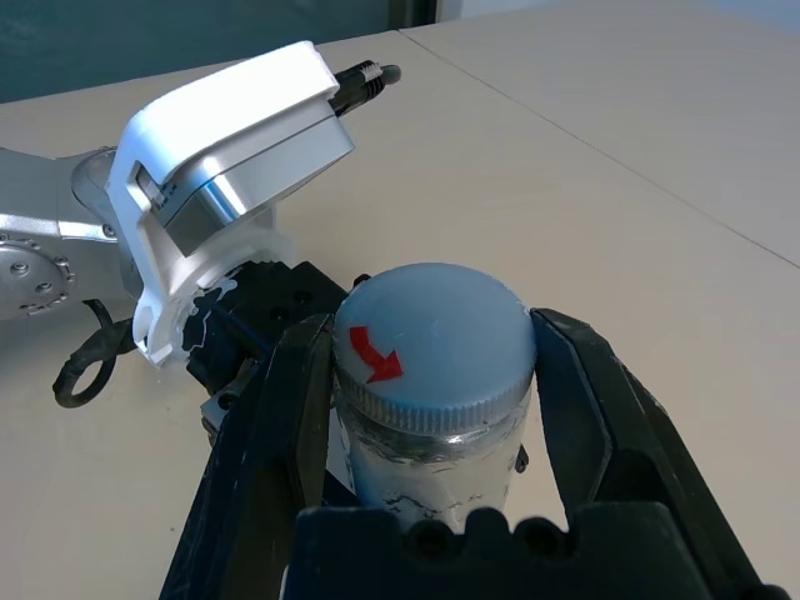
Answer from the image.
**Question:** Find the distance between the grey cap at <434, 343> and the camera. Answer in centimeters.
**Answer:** 10.9 cm

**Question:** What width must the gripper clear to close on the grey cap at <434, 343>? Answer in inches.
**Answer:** 1.8 in

